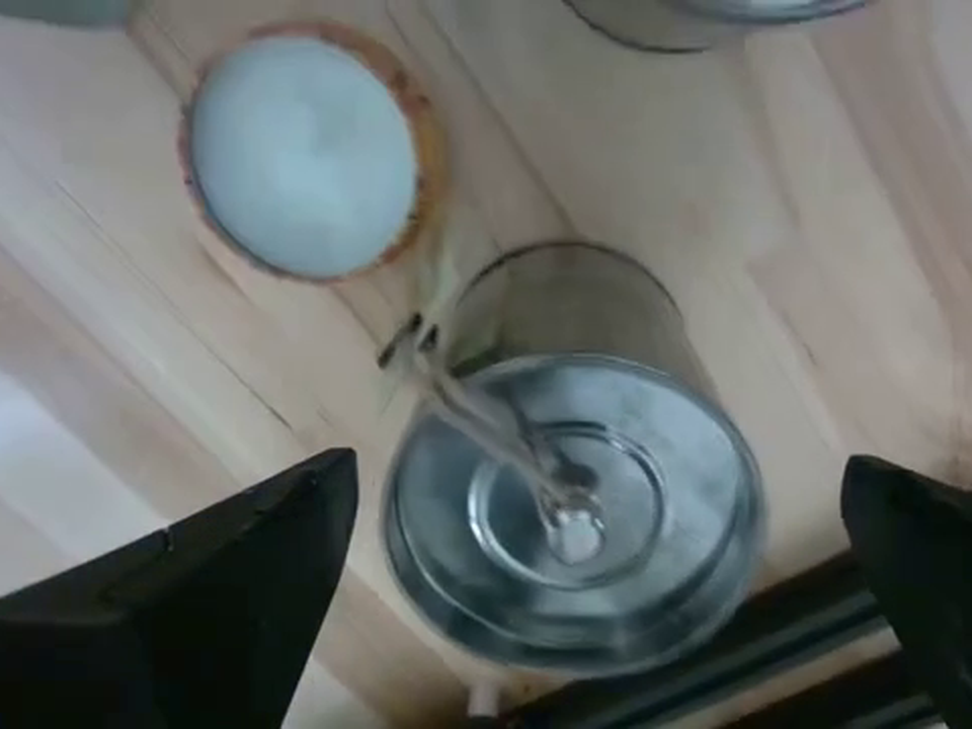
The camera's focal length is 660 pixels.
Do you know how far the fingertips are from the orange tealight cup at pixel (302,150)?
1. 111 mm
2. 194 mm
1.
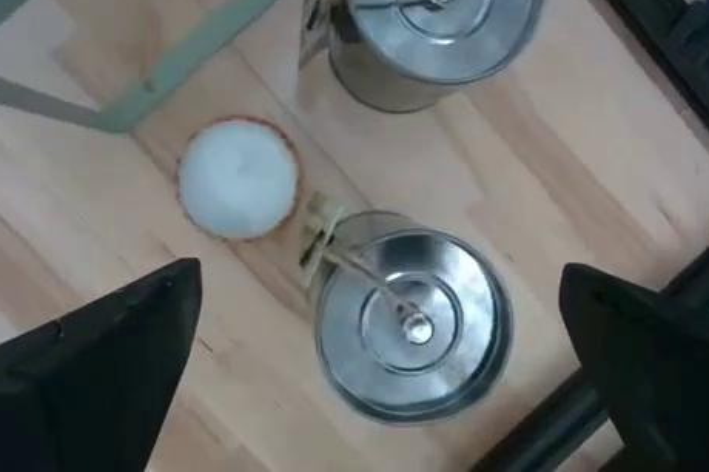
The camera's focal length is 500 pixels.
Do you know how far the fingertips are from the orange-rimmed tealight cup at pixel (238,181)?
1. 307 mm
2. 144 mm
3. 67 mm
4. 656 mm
2.
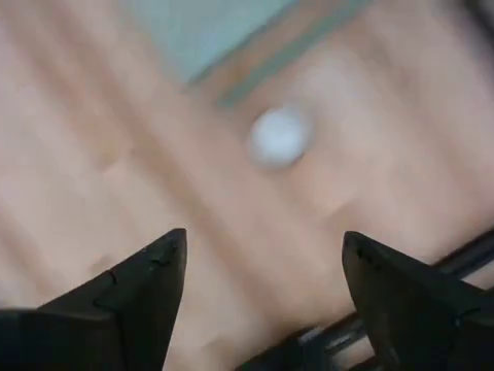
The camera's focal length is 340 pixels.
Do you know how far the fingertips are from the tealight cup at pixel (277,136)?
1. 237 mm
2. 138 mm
1.
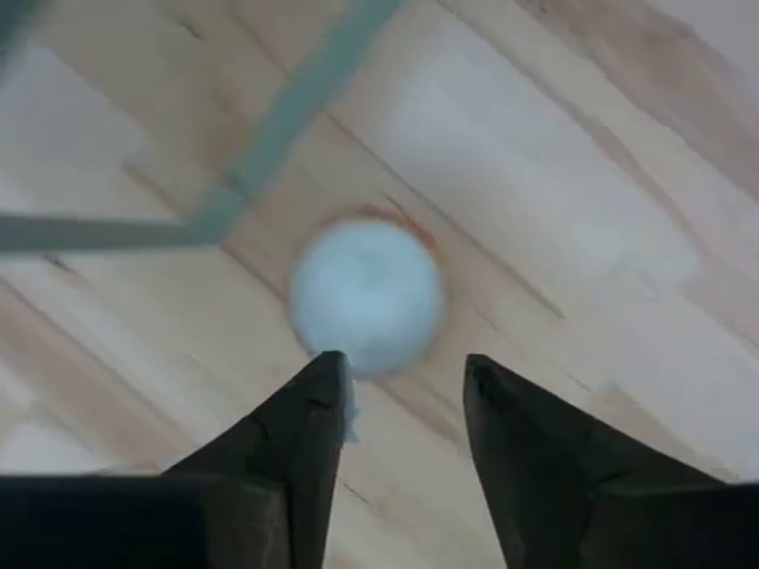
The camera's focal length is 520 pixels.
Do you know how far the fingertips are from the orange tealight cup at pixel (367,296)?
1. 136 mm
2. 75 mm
2.
